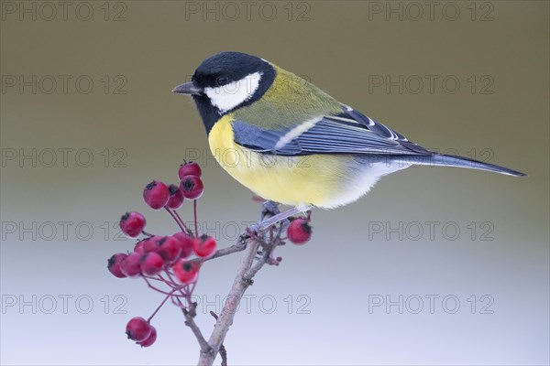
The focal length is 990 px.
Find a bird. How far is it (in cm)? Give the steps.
Pixel: (299, 136)
Endpoints: (172, 90), (524, 175)
Span in the image = √((524 − 172)² + (175 − 90)²) = 362 px
True span ≈ 13.5 cm
Depth = focal length × true span / span in the image = 990 × 13.5 / 362 = 36.9 cm
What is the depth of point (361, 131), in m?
0.379
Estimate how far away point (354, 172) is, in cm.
37.0
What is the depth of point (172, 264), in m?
0.259
